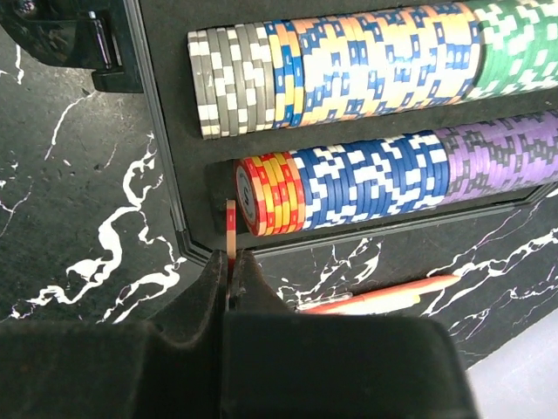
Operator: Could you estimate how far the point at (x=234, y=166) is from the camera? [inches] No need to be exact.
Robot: around 6 in
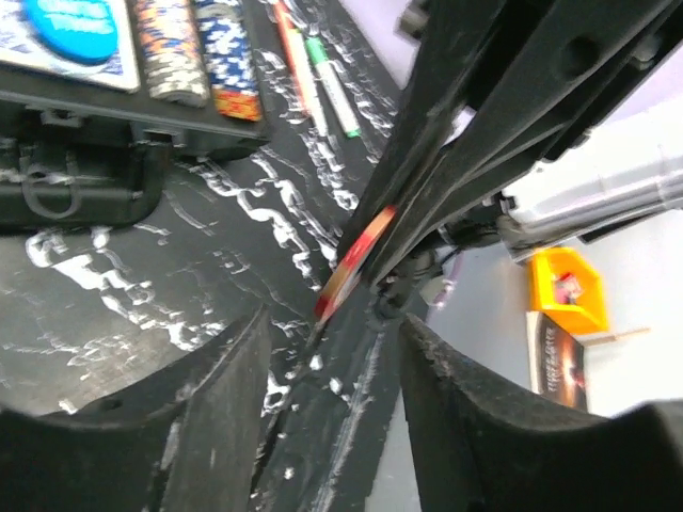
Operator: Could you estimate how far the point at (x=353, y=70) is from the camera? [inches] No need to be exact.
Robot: around 24 in
